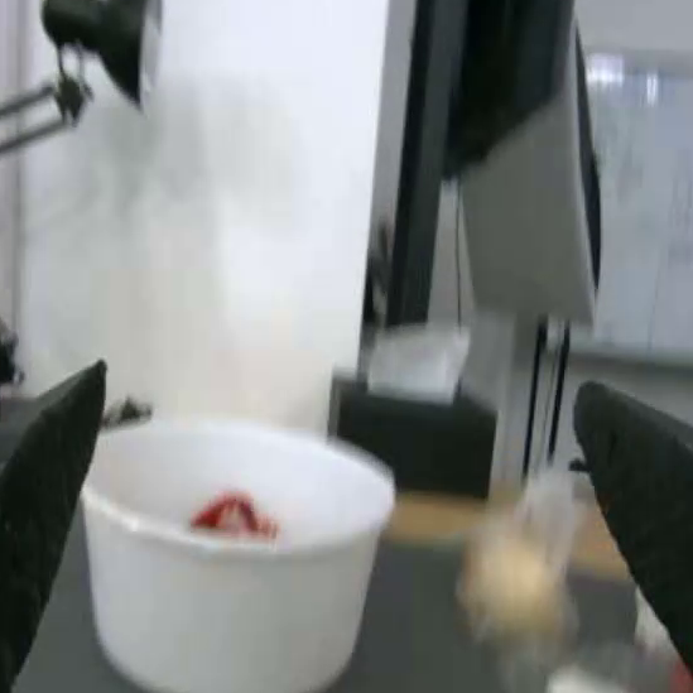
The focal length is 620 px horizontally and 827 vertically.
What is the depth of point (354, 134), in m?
0.881
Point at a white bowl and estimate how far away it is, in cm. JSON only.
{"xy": [217, 622], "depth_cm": 35.1}
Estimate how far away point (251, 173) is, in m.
0.911
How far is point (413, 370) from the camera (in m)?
0.810
